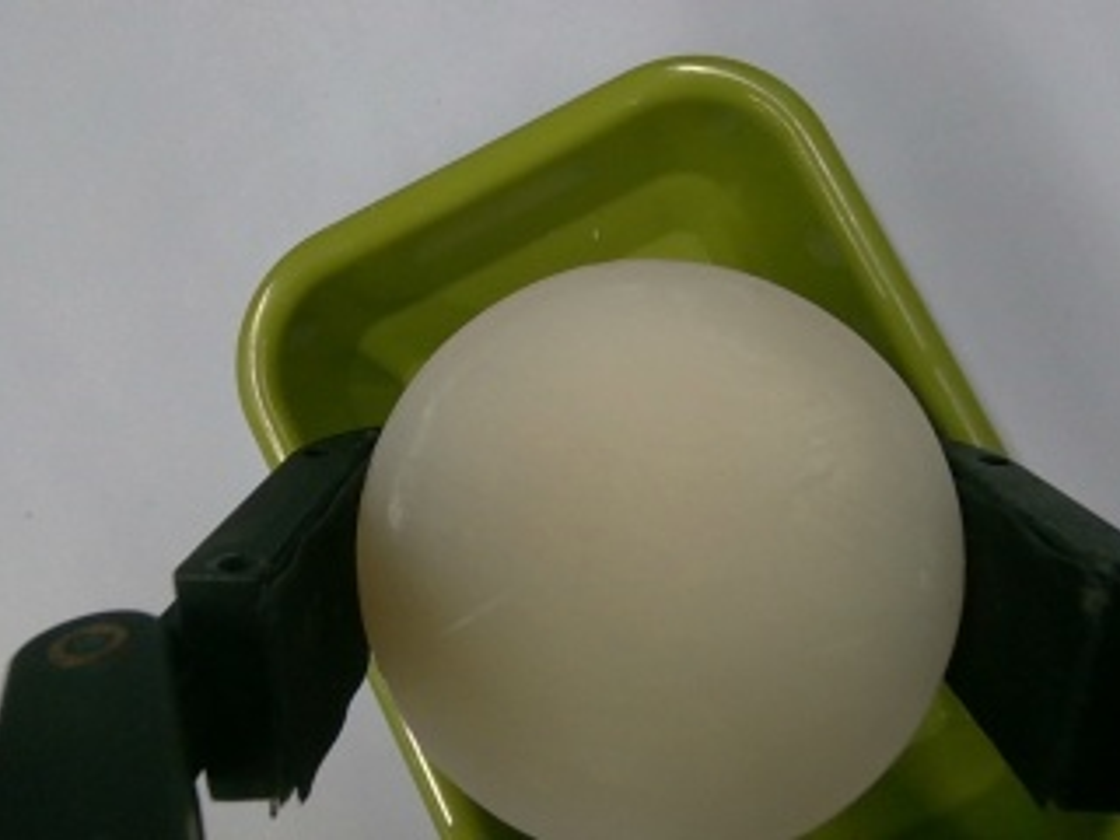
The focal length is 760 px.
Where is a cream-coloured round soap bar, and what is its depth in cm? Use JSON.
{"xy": [663, 540], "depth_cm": 7.3}
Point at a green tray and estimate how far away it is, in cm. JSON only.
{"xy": [684, 166], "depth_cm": 12.1}
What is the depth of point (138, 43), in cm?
15.3
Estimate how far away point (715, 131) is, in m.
0.111
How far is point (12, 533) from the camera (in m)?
0.148
